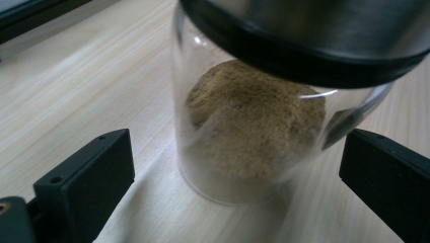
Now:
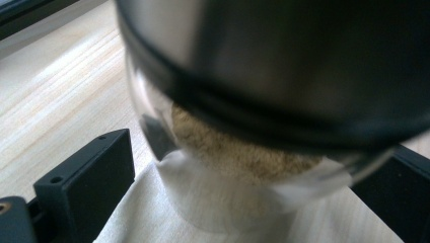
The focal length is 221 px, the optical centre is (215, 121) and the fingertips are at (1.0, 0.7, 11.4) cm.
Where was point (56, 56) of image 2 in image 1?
[75, 48]
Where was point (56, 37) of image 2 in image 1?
[74, 32]
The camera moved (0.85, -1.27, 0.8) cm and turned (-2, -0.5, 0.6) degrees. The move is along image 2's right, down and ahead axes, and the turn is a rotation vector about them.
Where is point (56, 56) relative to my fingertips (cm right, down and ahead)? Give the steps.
Match in image 1: (75, 48)
Lens distortion: small
Without the rotation = (75, 48) rotated by (2, 0.5, -0.6) degrees = (75, 41)
Parallax in x = 75 - 56 = 19 px
Pixels from centre = 75 - 215 = -140 px
Depth = (focal length · move right - pixels from centre · move ahead) / parallax = (221 · 0.85 - (-140) · 0.8) / 19 = (187.85 - (-112)) / 19 = 299.85 / 19 = 15.8 cm
Right of the camera ≈ -11.5 cm
Down from the camera ≈ -4.8 cm
From the fingertips = (right, down, depth) - fingertips = (-11.5, -4.8, 15.8) - (1.0, 0.7, 11.4) = (-12.5, -5.5, 4.4) cm
Would closing now pinch that exact spot? no
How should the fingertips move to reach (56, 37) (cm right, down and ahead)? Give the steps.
Match in image 1: (74, 32)
Lens distortion: small
Without the rotation = (74, 32) rotated by (2, 0.5, -0.6) degrees = (74, 25)
Parallax in x = 74 - 56 = 18 px
Pixels from centre = 74 - 215 = -141 px
Depth = (focal length · move right - pixels from centre · move ahead) / parallax = (221 · 0.85 - (-141) · 0.8) / 18 = (187.85 - (-112.8)) / 18 = 300.65 / 18 = 16.7 cm
Right of the camera ≈ -12.2 cm
Down from the camera ≈ -6.4 cm
From the fingertips = (right, down, depth) - fingertips = (-12.2, -6.4, 16.7) - (1.0, 0.7, 11.4) = (-13.2, -7.1, 5.3) cm
Would closing now pinch that exact spot? no
